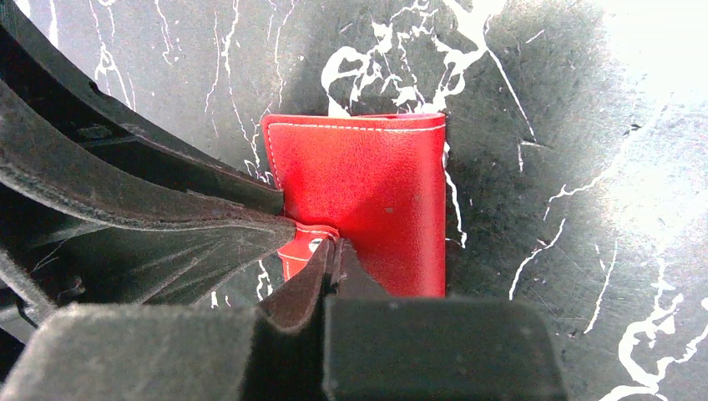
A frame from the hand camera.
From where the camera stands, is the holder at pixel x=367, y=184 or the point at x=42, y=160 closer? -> the point at x=42, y=160
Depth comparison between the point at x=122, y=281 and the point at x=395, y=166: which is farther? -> the point at x=395, y=166
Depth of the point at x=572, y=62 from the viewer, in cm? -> 10.7 centimeters
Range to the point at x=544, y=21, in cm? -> 10.6 centimeters
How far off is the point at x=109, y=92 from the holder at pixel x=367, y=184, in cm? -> 17.4 centimeters
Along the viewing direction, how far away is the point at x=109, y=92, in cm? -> 20.9 centimeters
